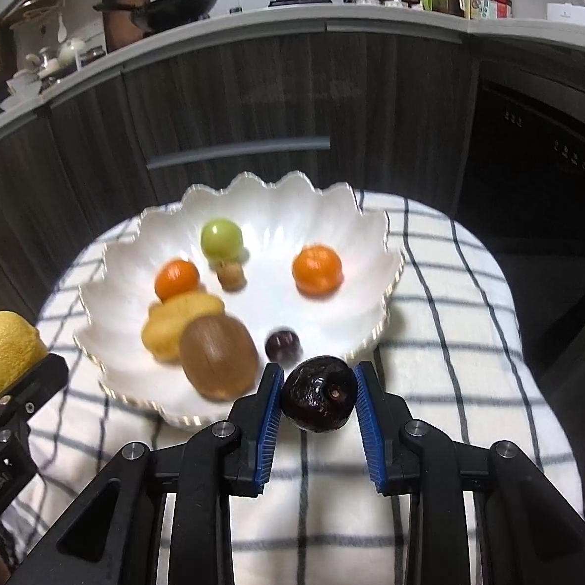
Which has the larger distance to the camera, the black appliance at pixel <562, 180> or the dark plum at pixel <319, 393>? The black appliance
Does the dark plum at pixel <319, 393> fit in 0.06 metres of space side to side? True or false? True
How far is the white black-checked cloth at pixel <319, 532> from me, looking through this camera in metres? About 0.150 metres
